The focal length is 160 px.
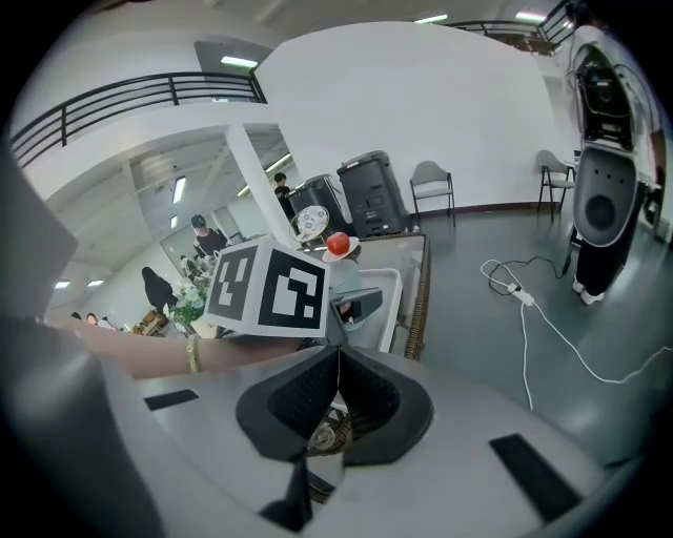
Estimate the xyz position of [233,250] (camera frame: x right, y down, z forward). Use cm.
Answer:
(-7.8, -1.3, 10.7)

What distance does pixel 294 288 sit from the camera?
4.11 inches

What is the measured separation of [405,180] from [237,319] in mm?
2382

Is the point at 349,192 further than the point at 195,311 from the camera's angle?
Yes

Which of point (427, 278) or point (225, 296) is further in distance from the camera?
point (427, 278)

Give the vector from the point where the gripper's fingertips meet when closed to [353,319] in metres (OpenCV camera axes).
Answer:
(0.025, 0.006, 0.066)

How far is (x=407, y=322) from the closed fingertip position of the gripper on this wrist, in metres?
0.185

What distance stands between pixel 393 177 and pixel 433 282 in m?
1.188

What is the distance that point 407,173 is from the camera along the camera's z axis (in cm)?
183.0

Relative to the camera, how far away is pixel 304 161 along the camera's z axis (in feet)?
7.684

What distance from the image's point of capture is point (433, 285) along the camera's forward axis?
107.8 cm

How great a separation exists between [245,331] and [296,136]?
308.0cm

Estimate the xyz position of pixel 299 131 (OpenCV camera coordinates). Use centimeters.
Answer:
(-61.9, -219.6, 206.3)

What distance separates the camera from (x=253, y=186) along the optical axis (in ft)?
6.325

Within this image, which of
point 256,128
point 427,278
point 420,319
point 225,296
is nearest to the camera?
point 225,296

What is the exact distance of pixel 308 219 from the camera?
1.876 m

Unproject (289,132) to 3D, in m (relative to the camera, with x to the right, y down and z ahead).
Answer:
(-0.803, -2.267, 2.132)

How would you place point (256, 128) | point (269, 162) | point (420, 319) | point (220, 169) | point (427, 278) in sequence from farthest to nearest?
point (269, 162), point (220, 169), point (256, 128), point (427, 278), point (420, 319)

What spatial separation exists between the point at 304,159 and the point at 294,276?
9.584ft

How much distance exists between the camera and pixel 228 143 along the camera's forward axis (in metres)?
1.624

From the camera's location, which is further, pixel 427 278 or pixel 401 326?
pixel 427 278

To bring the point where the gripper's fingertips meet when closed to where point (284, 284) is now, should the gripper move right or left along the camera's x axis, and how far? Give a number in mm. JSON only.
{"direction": "left", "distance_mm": 27}

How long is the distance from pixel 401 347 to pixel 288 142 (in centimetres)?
318.4

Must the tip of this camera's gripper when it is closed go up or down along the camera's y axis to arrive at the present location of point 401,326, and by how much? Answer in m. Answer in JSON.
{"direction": "down", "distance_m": 0.042}

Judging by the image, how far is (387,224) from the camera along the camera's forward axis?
1641 mm

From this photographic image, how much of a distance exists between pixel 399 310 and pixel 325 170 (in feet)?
8.584

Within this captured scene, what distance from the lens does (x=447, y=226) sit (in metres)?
1.655
